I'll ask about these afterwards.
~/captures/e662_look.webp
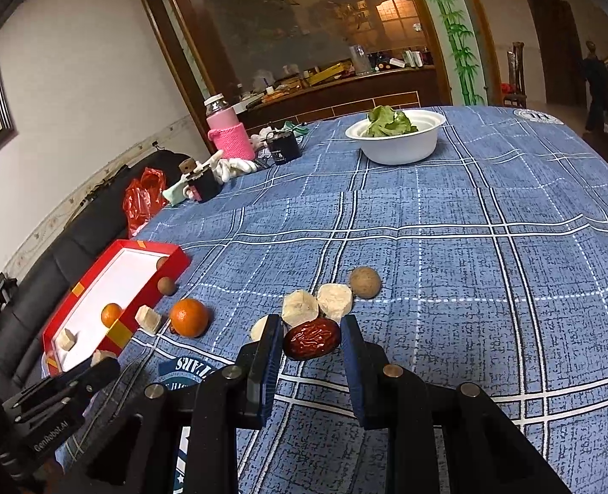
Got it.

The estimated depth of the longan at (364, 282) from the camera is 17.6 cm.
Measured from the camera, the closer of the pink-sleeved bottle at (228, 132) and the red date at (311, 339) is the red date.
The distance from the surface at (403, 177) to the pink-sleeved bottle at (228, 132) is 40.4 cm.
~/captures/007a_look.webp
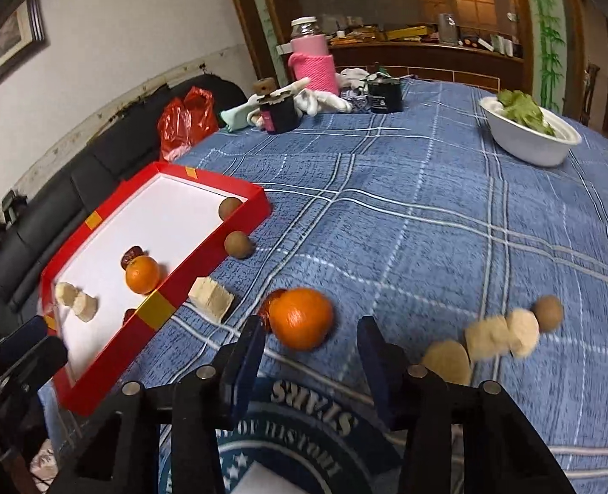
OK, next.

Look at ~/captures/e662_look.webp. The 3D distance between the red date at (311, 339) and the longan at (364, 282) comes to 8.0 cm.
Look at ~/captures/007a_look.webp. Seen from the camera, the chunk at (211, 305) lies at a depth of 15.5 cm.
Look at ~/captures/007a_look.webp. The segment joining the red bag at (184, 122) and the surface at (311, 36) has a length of 62.2 cm.
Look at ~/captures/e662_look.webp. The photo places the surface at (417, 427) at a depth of 4.8 cm.
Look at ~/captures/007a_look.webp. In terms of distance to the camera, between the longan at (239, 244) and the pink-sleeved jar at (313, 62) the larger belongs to the pink-sleeved jar.
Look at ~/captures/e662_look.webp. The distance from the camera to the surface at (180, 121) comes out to 162.3 cm.
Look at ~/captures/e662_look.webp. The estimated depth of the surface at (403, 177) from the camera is 30.1 cm.
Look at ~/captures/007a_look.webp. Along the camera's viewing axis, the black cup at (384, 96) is 34.7 cm out.
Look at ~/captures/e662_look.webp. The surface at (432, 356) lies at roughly 13.0 cm from the camera.
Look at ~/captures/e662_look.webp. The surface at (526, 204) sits 19.0 cm from the camera.
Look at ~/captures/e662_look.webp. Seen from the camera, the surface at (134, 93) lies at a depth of 125.3 cm.
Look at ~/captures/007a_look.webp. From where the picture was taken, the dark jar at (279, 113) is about 35.9 cm away.
